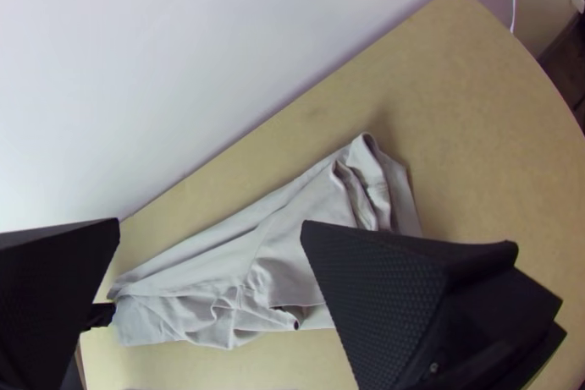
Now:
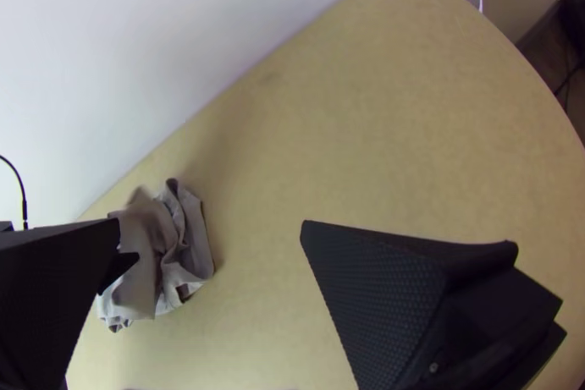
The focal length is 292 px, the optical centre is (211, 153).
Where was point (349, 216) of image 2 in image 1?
hidden
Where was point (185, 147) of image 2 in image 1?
[214, 178]
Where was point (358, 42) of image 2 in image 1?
[409, 85]
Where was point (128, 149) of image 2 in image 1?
[149, 172]
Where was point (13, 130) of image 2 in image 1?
[25, 153]
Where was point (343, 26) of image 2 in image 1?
[393, 64]
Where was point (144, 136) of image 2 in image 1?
[167, 161]
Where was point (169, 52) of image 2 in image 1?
[201, 78]
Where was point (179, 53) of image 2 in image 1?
[211, 80]
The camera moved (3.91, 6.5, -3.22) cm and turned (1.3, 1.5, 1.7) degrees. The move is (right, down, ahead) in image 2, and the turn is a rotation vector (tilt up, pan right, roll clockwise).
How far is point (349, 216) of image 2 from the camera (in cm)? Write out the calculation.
Match in image 1: hidden, so can't triangulate
Estimated depth ≈ 28.9 cm
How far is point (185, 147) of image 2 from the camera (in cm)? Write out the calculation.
Match in image 1: (214, 178)
Lens distortion: small
Without the rotation = (214, 178) rotated by (-1.3, -1.5, -1.7) degrees = (207, 185)
Parallax in y = 185 − 147 = 38 px
Pixels from centre = 185 − 153 = 32 px
Depth = (focal length × move down − pixels from centre × move ahead) / parallax = (292 × 6.5 − 32 × (-3.22)) / 38 = (1898 − (-103.04)) / 38 = 2001.04 / 38 = 52.7 cm
